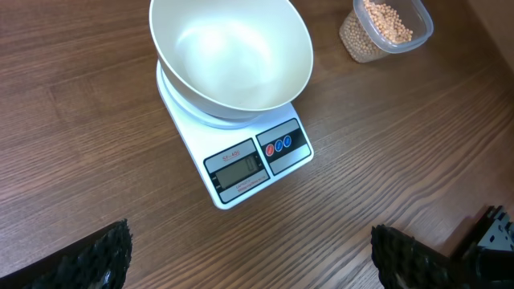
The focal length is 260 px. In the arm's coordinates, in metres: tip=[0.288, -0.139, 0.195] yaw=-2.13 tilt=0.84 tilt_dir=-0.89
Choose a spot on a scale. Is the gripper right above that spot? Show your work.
Scale: pixel (246, 152)
Spot straight below the gripper: (191, 233)
Error right in the image ≈ 0.055 m
Error up in the image ≈ 0.092 m
Image right, in the arm's axes = (cos(yaw), sin(yaw)) = (cos(-2.13), sin(-2.13)) = (-0.531, -0.848)
Image up, in the arm's axes = (-sin(yaw), cos(yaw)) = (0.848, -0.531)
Move = error right · image right + error up · image up = 0.055 · (-0.531, -0.848) + 0.092 · (0.848, -0.531) = (0.049, -0.095) m
New position = tip + move = (0.288, -0.139) + (0.049, -0.095) = (0.337, -0.234) m
Length of the move = √(0.049² + (-0.095)²) = 0.107 m
Lined up (within 0.02 m)? 0.107 ≥ 0.02, so no
